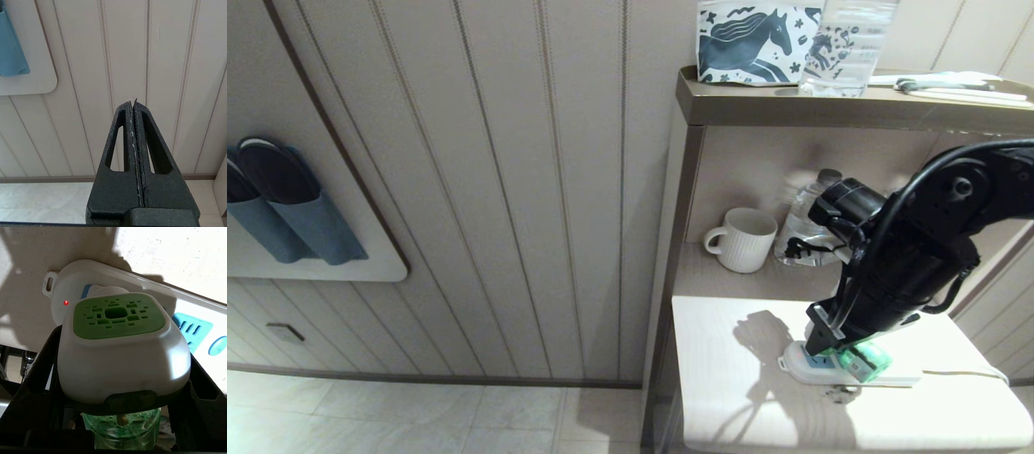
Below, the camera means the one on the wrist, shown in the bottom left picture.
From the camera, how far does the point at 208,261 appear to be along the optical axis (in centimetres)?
16.8

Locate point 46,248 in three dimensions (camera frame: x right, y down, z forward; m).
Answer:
(-0.051, -0.069, 0.148)

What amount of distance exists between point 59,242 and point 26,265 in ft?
0.105

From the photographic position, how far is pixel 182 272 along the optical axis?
170mm

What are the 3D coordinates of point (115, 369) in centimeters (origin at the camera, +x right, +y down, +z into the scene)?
(0.0, 1.0, 7.3)

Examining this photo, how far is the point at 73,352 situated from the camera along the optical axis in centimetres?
7.5

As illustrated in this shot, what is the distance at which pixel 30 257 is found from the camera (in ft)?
0.495

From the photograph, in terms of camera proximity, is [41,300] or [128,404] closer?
[128,404]

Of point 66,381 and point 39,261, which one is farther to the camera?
point 39,261

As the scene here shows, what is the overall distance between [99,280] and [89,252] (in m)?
0.029

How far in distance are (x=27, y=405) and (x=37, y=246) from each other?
0.122m

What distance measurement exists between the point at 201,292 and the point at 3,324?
18.2 centimetres

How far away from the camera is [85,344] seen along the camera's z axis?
74mm

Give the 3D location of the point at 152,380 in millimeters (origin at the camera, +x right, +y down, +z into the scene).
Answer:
(15, 15, 77)

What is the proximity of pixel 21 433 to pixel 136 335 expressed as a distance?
0.053m

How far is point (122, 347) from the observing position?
0.242 feet

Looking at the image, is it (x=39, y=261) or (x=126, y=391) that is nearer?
(x=126, y=391)

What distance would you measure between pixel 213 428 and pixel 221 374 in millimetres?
197

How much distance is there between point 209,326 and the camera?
17.2cm

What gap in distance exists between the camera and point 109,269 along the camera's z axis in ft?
0.476

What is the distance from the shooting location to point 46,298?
0.559ft
